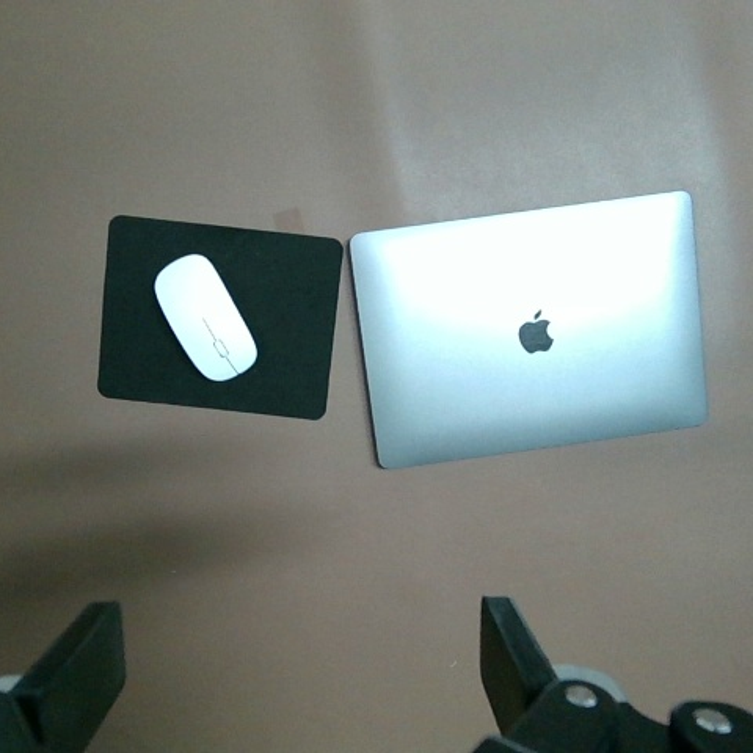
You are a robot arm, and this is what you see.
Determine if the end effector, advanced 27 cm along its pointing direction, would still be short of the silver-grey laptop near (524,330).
Yes
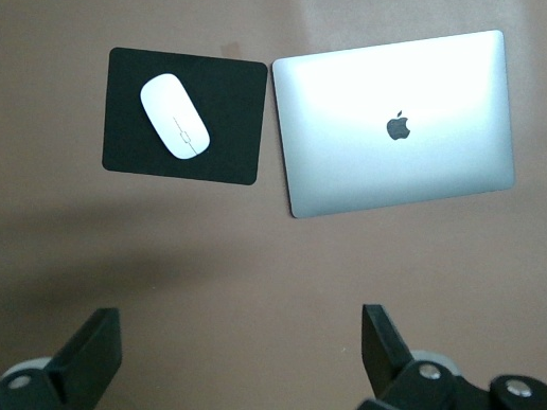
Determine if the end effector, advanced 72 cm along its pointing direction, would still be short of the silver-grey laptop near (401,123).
No
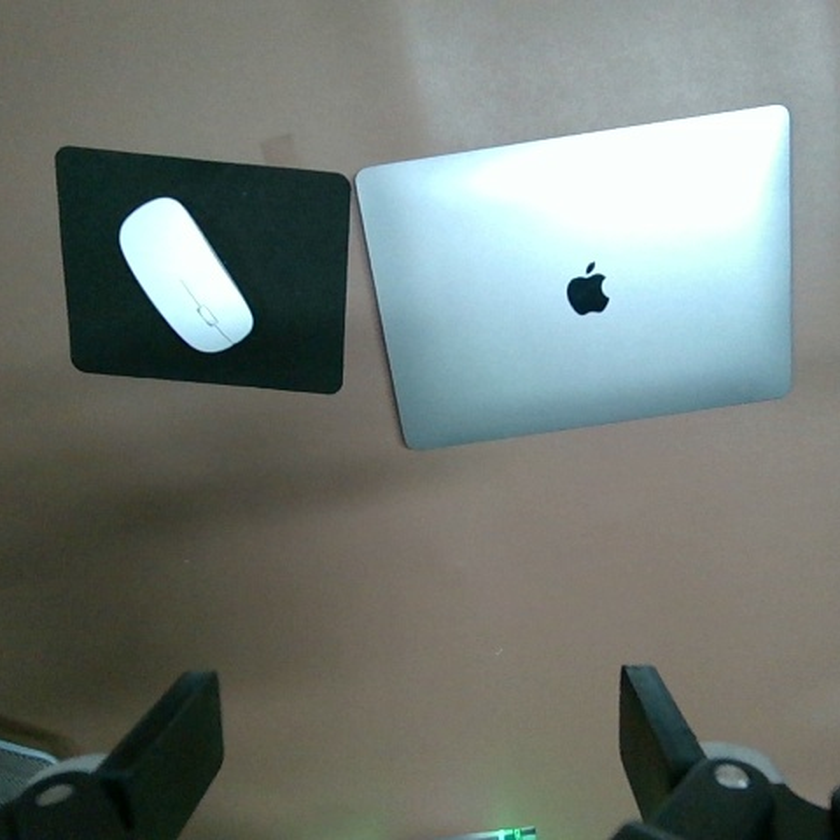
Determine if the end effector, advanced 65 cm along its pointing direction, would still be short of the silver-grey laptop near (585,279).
No
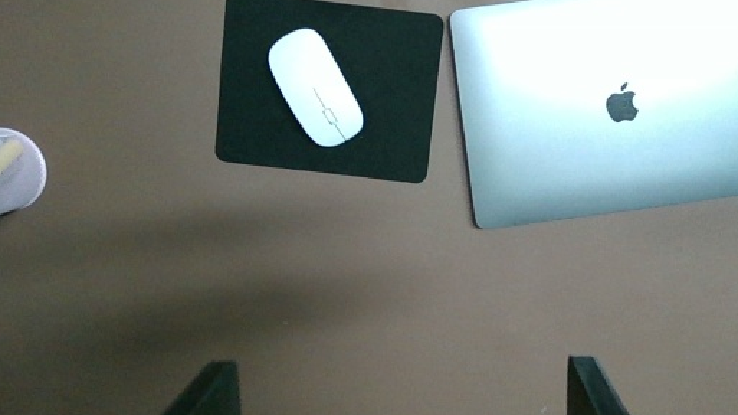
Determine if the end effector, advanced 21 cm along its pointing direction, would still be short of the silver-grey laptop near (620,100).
Yes
